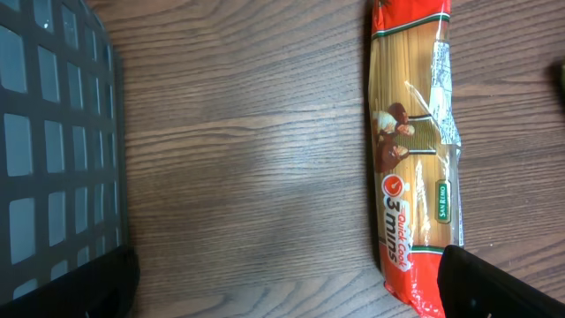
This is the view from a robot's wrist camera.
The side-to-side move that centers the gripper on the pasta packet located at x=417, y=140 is 10.5 centimeters right.
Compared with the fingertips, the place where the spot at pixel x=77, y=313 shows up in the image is lower.
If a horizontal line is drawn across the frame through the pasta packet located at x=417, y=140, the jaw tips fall below it.
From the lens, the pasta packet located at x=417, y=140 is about 22.4 centimeters away.
